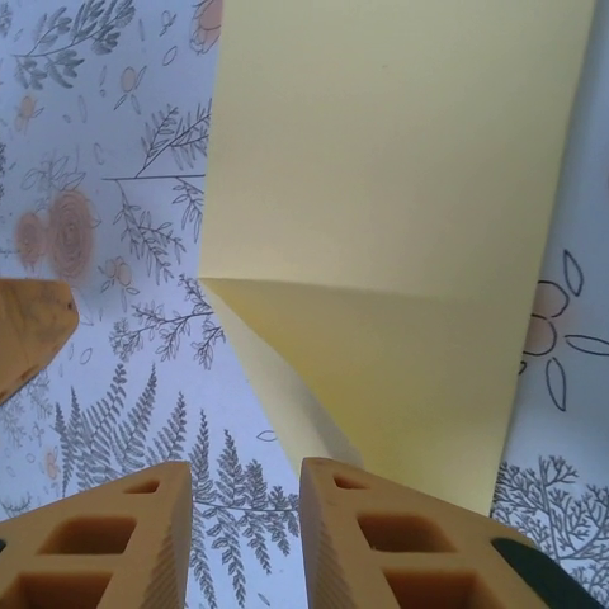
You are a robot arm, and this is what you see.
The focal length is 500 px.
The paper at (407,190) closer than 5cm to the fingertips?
Nope
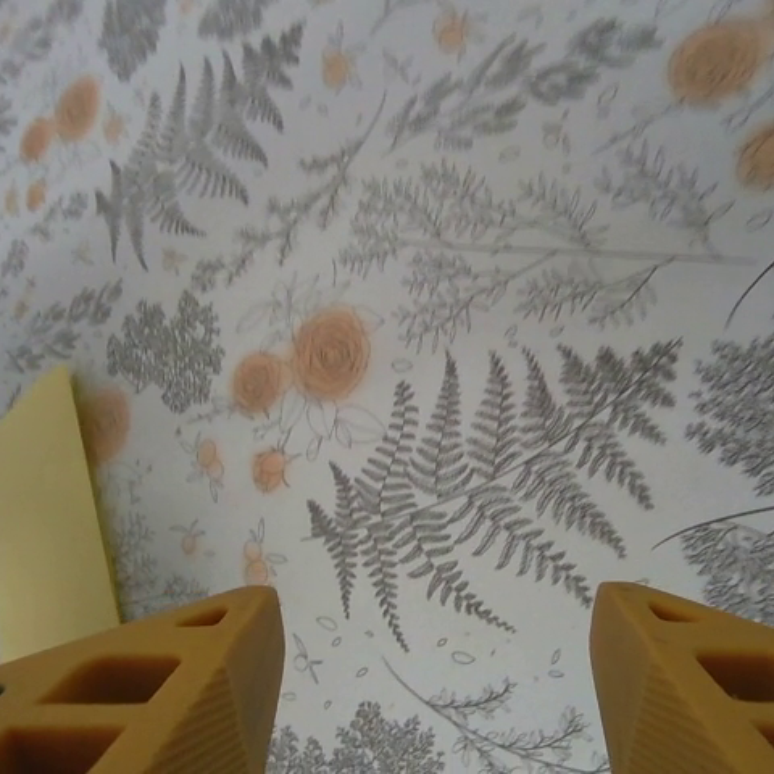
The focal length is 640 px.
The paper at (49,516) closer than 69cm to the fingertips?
Yep
